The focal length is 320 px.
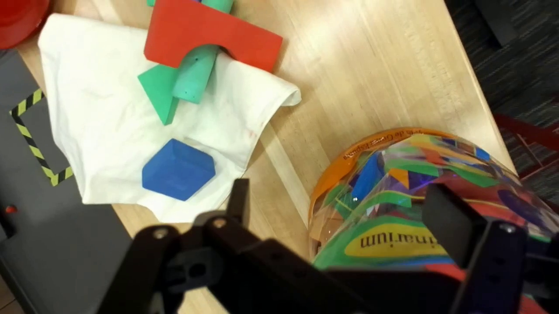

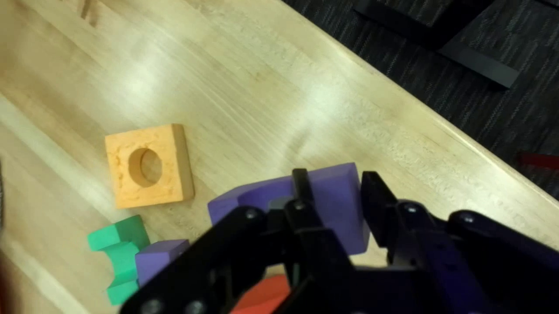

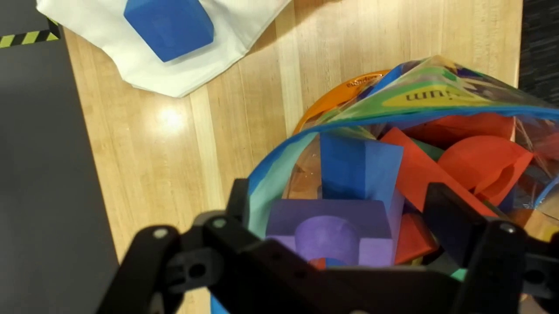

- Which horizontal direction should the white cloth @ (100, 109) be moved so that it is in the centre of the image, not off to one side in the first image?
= right
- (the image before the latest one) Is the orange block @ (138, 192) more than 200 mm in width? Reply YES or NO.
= NO
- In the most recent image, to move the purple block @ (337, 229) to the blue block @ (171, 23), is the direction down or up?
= up
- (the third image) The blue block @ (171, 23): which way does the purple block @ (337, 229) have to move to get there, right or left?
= left
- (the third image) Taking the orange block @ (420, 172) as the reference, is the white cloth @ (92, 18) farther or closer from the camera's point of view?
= farther
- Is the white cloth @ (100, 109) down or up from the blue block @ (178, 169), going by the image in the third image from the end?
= up
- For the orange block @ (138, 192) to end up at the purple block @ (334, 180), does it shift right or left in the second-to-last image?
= right
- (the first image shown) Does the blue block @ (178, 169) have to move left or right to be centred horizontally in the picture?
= right
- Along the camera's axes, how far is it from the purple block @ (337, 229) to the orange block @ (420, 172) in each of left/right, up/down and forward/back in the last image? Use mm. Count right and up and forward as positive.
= (79, 35, 55)
